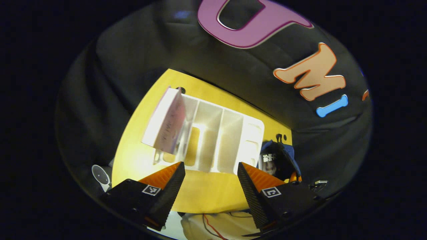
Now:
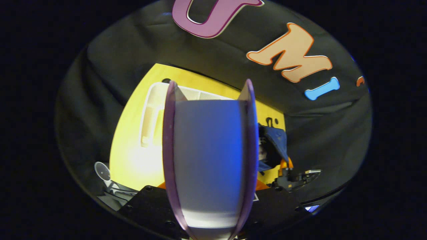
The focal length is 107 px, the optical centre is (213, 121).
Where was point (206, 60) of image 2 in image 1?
[227, 72]
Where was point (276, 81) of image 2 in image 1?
[293, 98]
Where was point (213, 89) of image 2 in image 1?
[228, 103]
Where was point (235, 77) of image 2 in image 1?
[252, 92]
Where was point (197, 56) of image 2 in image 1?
[218, 67]
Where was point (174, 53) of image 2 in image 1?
[193, 60]
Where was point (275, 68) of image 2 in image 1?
[295, 86]
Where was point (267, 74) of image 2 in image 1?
[285, 92]
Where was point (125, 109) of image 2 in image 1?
[133, 116]
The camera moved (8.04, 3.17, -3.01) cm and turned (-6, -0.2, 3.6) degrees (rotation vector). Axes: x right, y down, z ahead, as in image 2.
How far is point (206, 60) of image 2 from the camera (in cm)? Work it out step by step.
Match in image 1: (227, 72)
Lens distortion: too large to triangulate
Estimated depth ≈ 42.8 cm
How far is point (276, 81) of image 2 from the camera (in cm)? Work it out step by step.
Match in image 1: (293, 98)
Lens distortion: too large to triangulate
Estimated depth ≈ 44.7 cm
